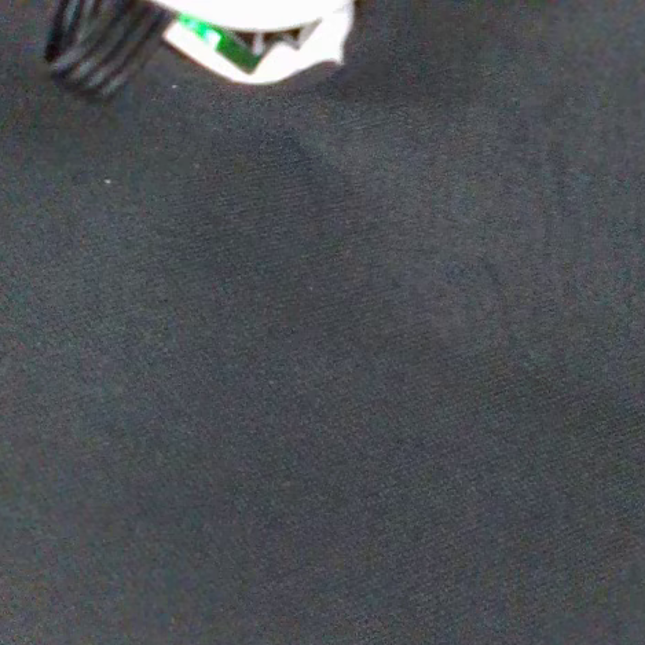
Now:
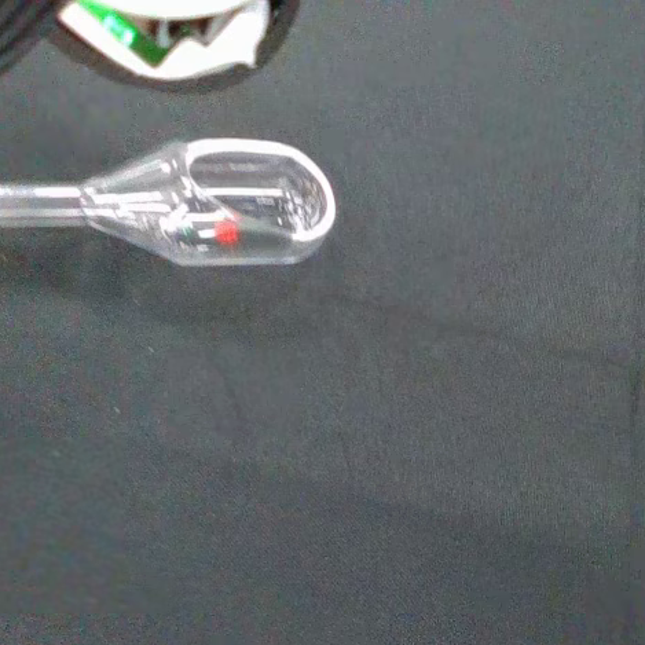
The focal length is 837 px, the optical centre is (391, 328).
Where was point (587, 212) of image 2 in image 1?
out of view
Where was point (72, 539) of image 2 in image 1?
[26, 407]
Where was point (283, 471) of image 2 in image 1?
[396, 323]
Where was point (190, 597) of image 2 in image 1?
[230, 524]
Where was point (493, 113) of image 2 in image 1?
out of view
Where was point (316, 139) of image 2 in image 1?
out of view
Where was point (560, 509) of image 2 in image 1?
out of view
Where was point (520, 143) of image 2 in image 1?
out of view
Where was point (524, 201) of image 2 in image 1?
out of view
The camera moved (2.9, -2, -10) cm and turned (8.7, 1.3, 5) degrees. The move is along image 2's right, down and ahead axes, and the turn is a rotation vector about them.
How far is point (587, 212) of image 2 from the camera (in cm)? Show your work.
In image 1: out of view, so can't triangulate
Depth ≈ 29.7 cm
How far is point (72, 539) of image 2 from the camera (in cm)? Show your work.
In image 1: (26, 407)
Lens distortion: small
With the camera's turn undone = (26, 407) rotated by (-8.7, -1.3, -5) degrees = (6, 574)
Parallax in x = 6 − 72 = -66 px
Pixels from centre = 6 − 391 = -385 px
Depth = (focal length × move right − pixels from centre × move ahead) / parallax = (837 × 2.9 − (-385) × (-10)) / (-66) = (2427.3 − 3850) / (-66) = -1422.7 / (-66) = 21.6 cm
